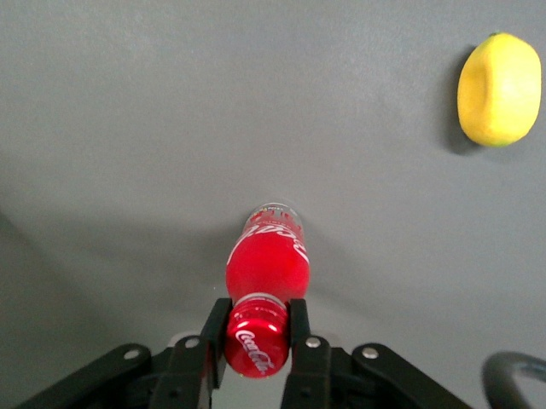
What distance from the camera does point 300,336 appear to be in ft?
0.377

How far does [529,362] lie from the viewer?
0.331 meters

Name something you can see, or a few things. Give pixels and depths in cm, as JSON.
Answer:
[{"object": "coke bottle", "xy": [264, 273], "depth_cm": 16.6}]

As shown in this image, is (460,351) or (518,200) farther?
(460,351)

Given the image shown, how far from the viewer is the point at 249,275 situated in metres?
0.167

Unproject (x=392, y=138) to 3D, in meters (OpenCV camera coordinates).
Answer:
(0.102, -0.059, 0.290)

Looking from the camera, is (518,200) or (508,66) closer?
(508,66)

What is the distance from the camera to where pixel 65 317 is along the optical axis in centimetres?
32.4

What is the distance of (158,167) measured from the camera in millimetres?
296

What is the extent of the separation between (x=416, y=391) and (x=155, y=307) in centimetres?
28.9

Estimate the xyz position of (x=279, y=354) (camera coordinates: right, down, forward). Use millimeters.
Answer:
(1, 57, 124)

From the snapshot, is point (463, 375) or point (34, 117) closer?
point (34, 117)

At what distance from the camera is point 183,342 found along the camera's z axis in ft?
0.356

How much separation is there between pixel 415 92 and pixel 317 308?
21.7 cm

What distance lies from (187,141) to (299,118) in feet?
0.331

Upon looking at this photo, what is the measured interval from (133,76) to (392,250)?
0.920 feet

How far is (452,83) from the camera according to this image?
281 mm

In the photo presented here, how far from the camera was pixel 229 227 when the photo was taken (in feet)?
1.005
